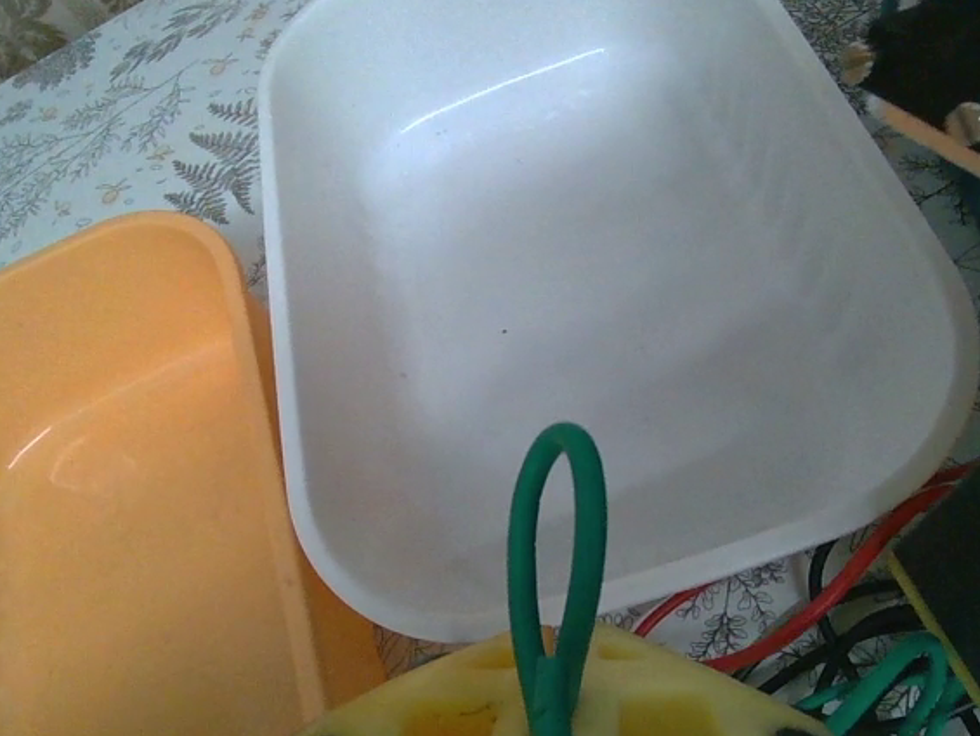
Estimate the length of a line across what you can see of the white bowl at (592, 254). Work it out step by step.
Physical size ≈ 17.0 cm
Opposite edges: (273, 325), (962, 285)
Size in pixels = √((962 − 273)² + (325 − 285)²) = 690 px
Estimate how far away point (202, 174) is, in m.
0.322
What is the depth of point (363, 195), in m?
0.278
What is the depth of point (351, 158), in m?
0.278
